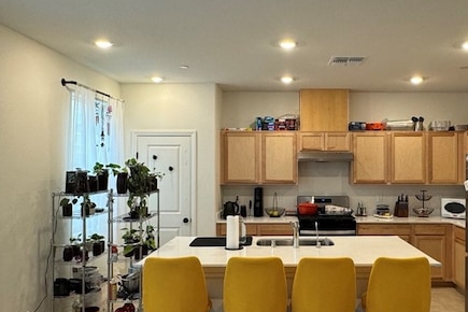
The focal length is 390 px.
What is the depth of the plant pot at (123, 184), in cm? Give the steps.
Edge pixels: (122, 172), (122, 194)
Real size ≈ 20.4 cm
Size in the image = 194 - 172 = 22 px
Distance from the camera = focal length × real size / size in the image = 390 × 20.4 / 22 = 361.6 cm
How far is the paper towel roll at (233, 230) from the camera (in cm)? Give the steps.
Edge pixels: (233, 215), (233, 249)
Real size ≈ 27.7 cm
Size in the image = 249 - 215 = 34 px
Distance from the camera = focal length × real size / size in the image = 390 × 27.7 / 34 = 317.7 cm
